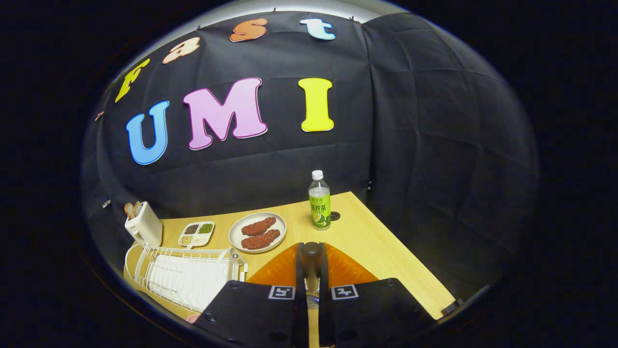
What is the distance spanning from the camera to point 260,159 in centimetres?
64.4

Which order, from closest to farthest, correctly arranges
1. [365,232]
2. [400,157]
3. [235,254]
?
[235,254]
[365,232]
[400,157]

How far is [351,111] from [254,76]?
1.648 ft

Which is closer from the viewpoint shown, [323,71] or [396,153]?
[323,71]

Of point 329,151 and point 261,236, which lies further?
point 329,151

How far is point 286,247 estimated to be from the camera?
41.6 cm

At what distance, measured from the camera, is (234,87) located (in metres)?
0.481

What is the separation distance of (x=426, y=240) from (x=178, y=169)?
1293 mm

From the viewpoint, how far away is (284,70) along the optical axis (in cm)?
52.2

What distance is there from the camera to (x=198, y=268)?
301 mm

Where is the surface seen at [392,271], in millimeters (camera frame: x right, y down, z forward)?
(194, 256, 289)

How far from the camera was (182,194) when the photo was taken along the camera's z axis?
553mm

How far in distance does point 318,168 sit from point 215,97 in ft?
2.008

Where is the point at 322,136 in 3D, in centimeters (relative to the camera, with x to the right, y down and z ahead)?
(4.5, -23.2, 70.6)

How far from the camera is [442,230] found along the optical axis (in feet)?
1.767

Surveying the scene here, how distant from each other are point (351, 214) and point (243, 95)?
68.0 centimetres

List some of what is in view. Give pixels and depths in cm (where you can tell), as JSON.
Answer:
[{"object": "orange plate", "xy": [338, 270], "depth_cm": 9.0}, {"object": "spoon", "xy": [312, 278]}]

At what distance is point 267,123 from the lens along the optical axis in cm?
59.7
